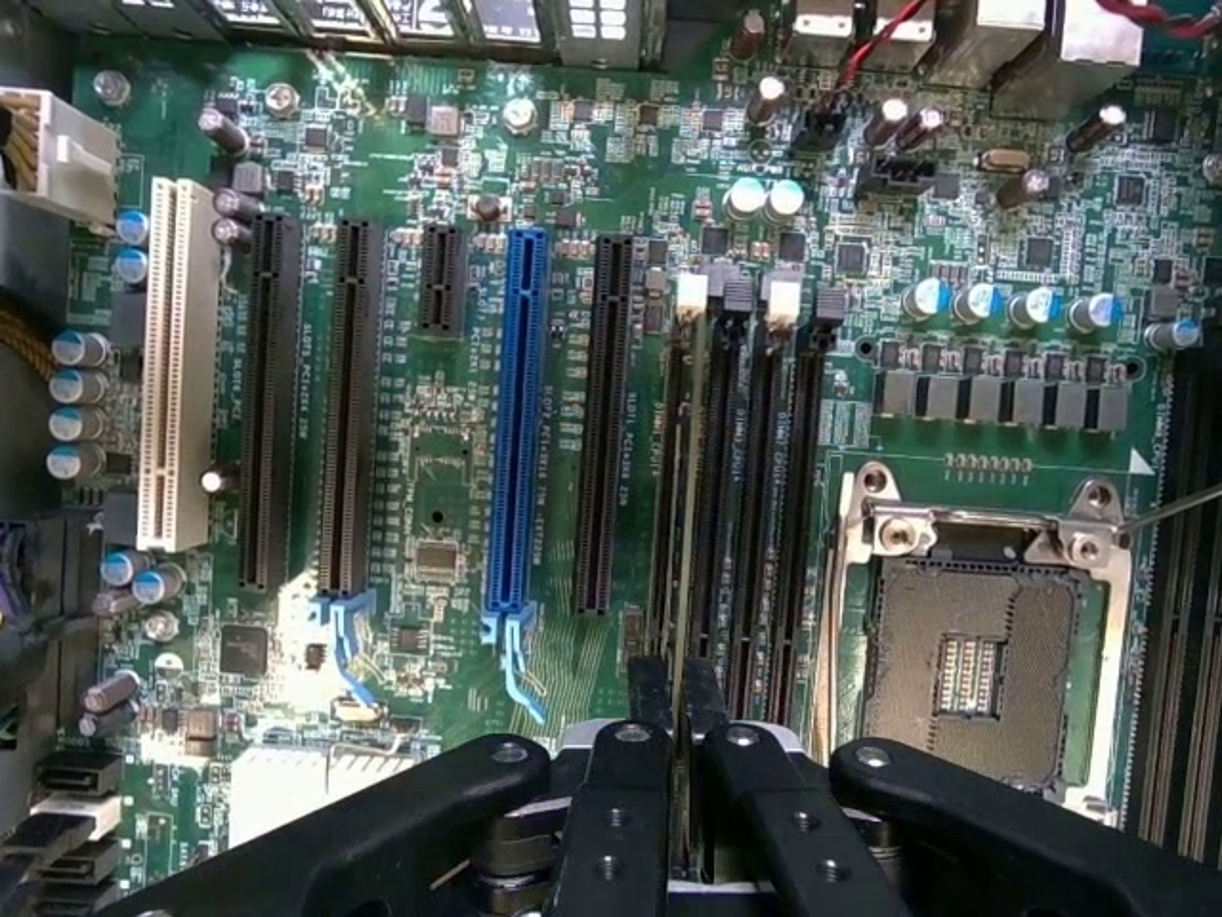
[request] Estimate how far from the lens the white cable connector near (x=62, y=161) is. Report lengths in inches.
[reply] 6.3 inches
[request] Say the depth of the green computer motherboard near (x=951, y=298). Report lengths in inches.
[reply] 7.2 inches
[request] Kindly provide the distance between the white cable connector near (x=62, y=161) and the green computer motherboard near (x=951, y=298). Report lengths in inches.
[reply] 8.1 inches
